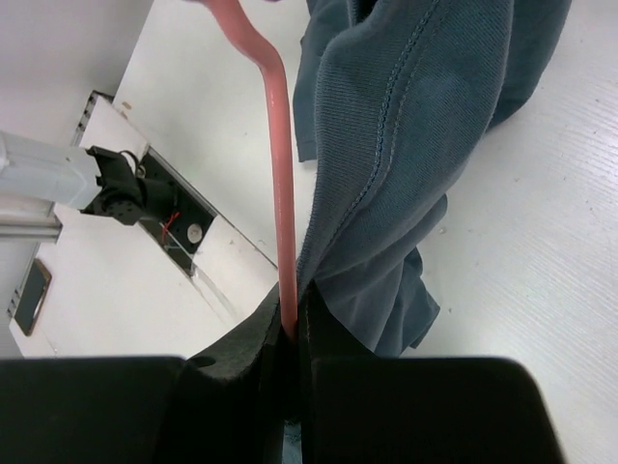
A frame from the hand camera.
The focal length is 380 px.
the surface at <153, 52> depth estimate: 0.654m
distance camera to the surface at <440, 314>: 0.394m
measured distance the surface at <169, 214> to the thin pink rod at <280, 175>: 0.543m
